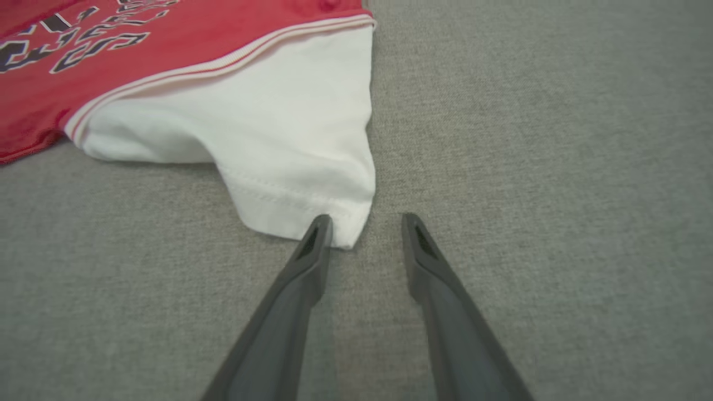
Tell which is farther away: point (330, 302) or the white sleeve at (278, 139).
The white sleeve at (278, 139).
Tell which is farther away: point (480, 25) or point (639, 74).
Point (480, 25).
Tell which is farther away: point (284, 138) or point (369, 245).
Point (284, 138).
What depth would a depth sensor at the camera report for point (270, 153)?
105 millimetres.
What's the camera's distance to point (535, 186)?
100 millimetres.
